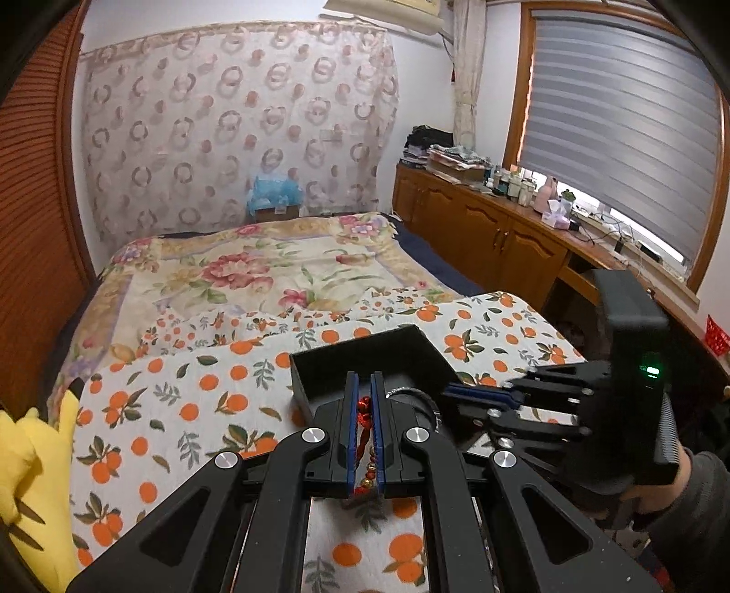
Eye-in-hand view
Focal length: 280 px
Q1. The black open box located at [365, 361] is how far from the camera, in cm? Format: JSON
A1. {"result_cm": 27.0}

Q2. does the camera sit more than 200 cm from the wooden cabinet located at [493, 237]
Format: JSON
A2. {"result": false}

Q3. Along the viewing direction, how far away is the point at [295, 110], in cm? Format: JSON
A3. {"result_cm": 151.6}

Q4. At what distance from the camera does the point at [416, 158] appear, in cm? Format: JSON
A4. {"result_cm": 191.8}

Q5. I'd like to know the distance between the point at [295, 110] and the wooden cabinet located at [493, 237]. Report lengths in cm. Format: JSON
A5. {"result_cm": 152.9}

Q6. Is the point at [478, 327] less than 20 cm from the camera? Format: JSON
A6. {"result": false}

